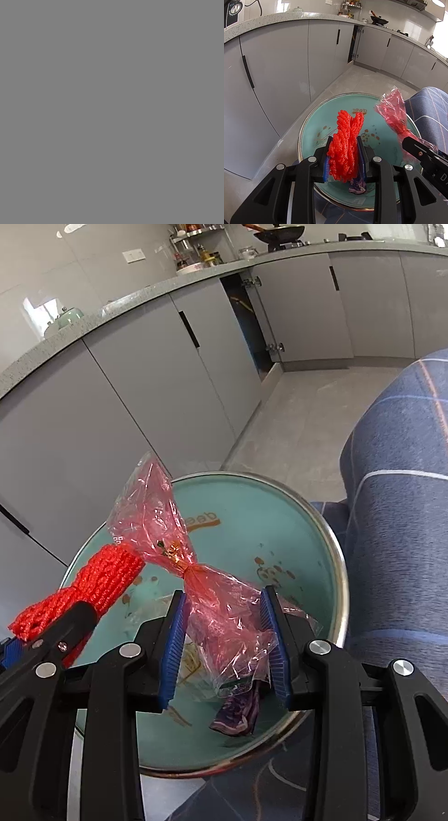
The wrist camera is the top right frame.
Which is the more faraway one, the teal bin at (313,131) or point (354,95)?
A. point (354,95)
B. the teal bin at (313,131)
A
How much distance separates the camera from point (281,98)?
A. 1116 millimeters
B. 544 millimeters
B
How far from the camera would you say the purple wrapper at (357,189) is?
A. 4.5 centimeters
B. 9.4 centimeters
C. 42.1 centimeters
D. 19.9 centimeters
D
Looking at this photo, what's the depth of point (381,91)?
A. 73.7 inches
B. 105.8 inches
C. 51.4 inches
C
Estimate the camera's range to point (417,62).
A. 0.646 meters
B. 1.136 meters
B
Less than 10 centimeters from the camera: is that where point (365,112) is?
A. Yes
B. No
B
